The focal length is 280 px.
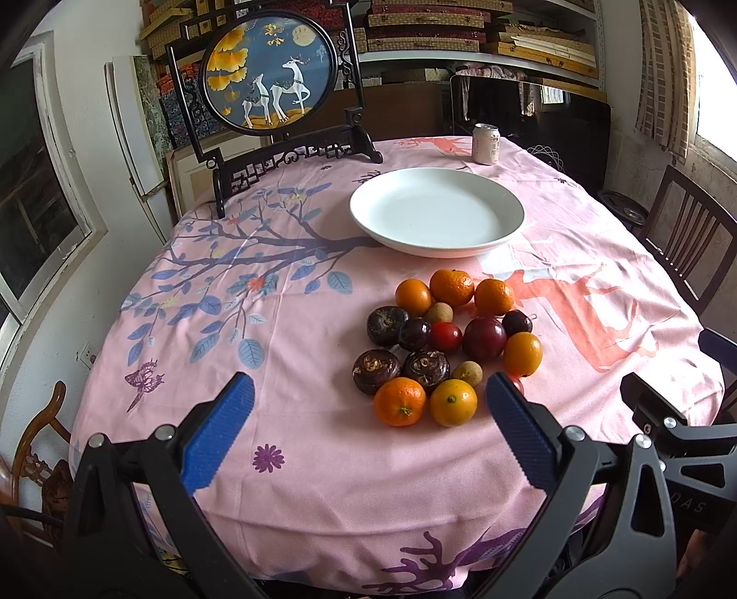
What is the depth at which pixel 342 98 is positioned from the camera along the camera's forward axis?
107.4 cm

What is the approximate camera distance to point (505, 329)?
238mm

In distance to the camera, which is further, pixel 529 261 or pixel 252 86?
pixel 252 86

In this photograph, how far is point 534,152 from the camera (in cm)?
110.6

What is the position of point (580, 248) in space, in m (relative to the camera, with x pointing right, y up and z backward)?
(0.306, 0.064, -0.322)

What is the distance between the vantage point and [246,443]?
0.197 m

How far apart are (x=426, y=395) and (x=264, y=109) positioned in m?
0.610

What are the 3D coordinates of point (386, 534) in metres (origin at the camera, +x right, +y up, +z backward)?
(0.011, -0.151, -0.128)

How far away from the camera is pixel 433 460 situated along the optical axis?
176 millimetres

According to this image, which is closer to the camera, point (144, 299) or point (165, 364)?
point (165, 364)

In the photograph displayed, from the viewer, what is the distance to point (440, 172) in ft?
1.538

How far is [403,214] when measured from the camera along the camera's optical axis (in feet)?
1.345

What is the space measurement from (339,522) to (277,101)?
26.89 inches

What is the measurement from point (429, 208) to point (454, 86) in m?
0.992

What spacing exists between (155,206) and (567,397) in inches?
68.49

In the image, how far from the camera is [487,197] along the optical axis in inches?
16.54

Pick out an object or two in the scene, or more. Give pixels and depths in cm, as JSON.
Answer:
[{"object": "small red tomato", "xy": [446, 335], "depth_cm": 23.4}, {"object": "pink cloth", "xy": [300, 323], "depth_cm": 29.0}, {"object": "yellow-orange citrus", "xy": [453, 402], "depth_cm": 18.0}, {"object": "dark stand", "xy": [270, 76], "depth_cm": 44.2}, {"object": "mandarin", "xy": [400, 401], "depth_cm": 18.9}]

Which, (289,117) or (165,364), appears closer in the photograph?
(165,364)
